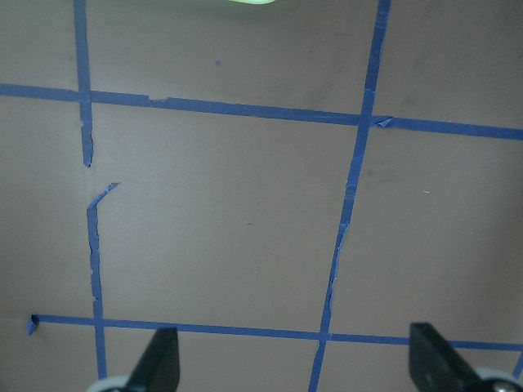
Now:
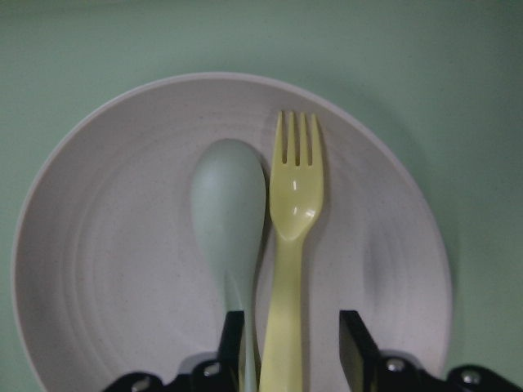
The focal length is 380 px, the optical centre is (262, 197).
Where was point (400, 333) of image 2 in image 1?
out of view
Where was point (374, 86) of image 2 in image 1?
out of view
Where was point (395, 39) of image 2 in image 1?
out of view
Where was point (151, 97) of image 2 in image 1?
out of view
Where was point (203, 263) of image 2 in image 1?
out of view
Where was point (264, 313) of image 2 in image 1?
out of view
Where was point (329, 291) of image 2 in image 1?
out of view
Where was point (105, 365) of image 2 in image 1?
out of view
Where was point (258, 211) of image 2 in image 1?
out of view
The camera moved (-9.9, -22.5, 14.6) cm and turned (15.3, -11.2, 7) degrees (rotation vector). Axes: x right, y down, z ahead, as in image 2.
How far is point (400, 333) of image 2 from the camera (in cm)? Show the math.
Same point in image 1: out of view, so can't triangulate
Estimated depth ≈ 17.0 cm
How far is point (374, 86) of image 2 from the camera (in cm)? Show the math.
Same point in image 1: out of view, so can't triangulate
Estimated depth ≈ 17.7 cm
